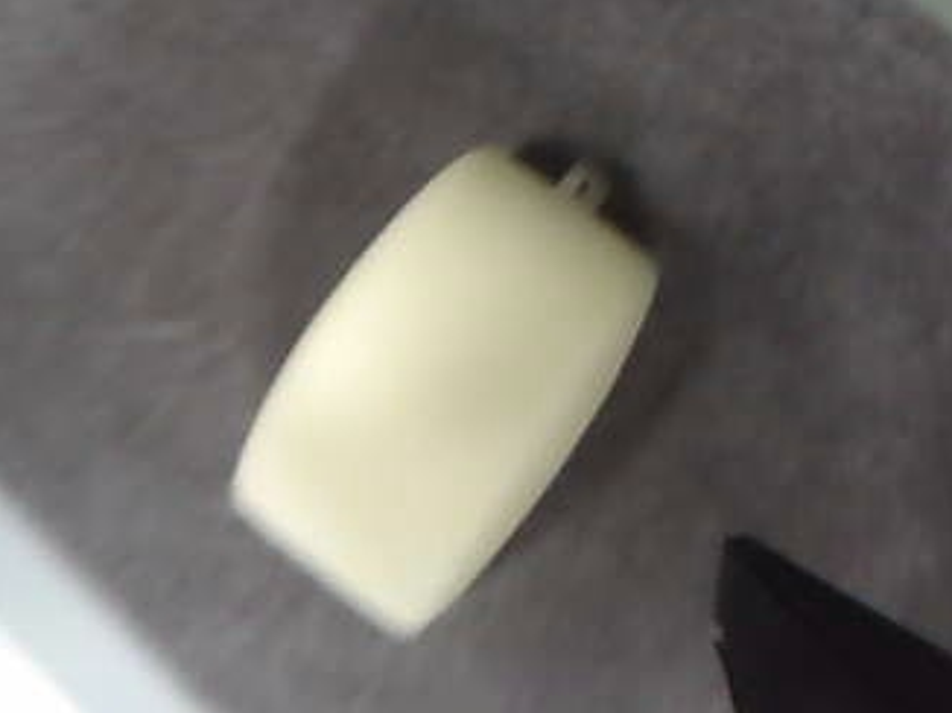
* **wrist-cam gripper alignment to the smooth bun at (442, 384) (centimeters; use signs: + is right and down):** [1.8, 0.0]
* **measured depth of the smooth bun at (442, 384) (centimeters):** 16.2
